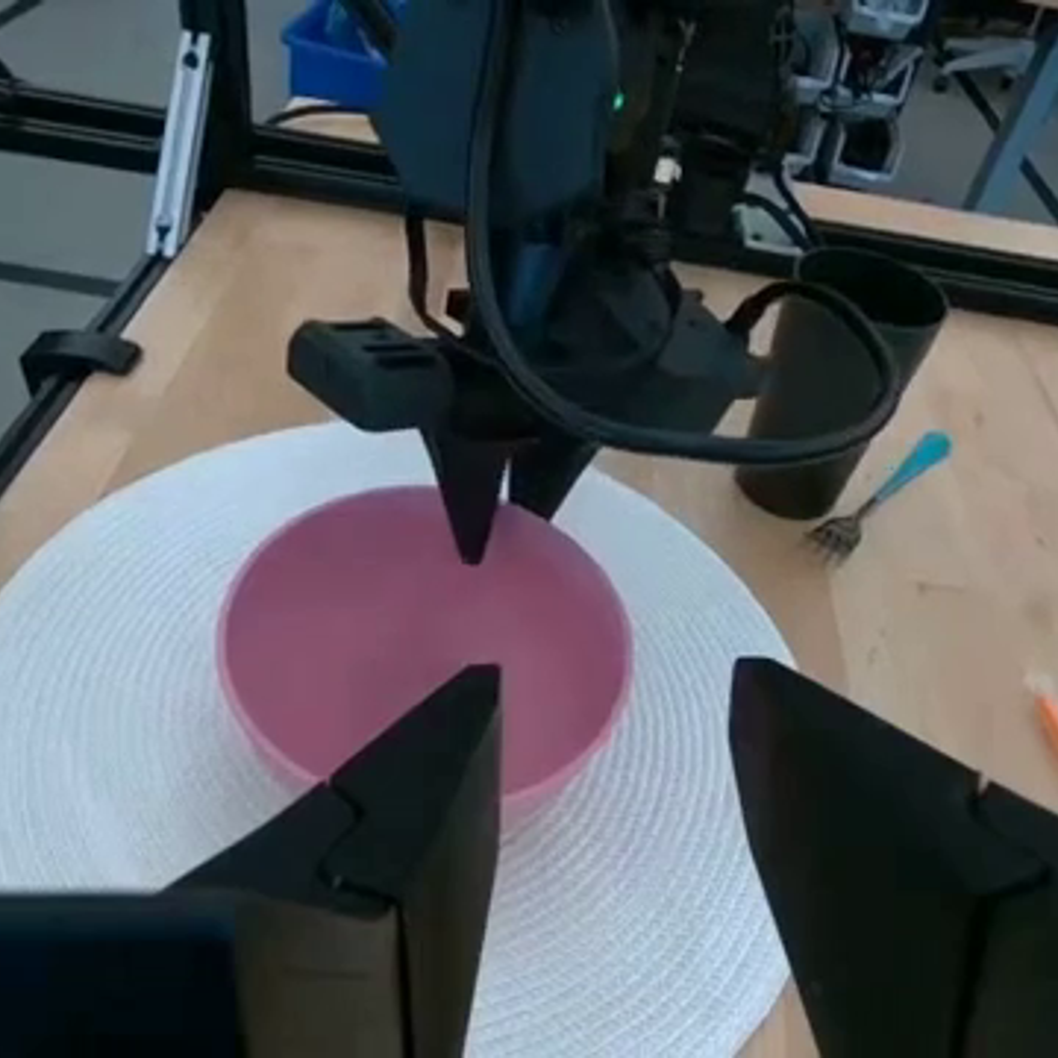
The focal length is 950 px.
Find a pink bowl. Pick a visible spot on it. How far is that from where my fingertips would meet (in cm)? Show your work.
Where the fingertips would meet: at (610, 694), depth ≈ 10.9 cm
Pink bowl: at (362, 615), depth ≈ 39.1 cm
Forward = object depth − fingertip depth = 39.1 − 10.9 = 28.2 cm
Right of the fingertips ≈ -7.5 cm
Down from the fingertips ≈ 1.6 cm
Straight-line distance = √(forward² + right² + down²) = √(28.2² + (-7.5)² + 1.6²) = 29.2 cm
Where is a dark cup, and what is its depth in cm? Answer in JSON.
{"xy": [821, 383], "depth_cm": 45.8}
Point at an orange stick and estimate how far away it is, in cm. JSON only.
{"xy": [1056, 724], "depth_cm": 44.0}
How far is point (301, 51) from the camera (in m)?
2.127
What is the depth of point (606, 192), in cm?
29.6
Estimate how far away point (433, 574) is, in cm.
39.8
